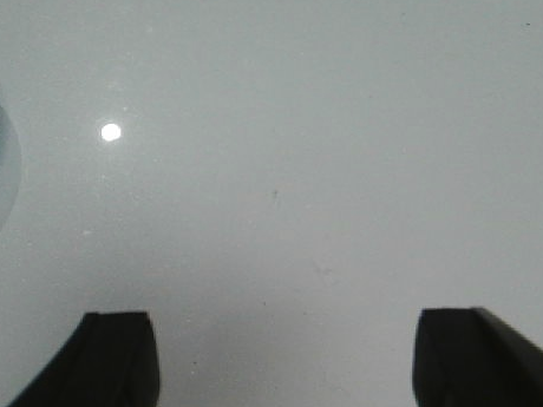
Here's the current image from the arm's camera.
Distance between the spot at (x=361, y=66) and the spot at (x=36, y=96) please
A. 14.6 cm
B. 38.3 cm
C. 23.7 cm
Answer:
C
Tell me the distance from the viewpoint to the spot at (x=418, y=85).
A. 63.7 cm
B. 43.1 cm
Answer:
B
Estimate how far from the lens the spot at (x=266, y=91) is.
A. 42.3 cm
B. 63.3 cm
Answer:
A
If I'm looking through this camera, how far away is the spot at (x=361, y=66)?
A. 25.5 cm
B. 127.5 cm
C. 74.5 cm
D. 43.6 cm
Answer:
D
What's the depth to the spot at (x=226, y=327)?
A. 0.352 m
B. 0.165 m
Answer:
A
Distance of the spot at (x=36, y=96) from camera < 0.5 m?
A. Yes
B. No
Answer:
A
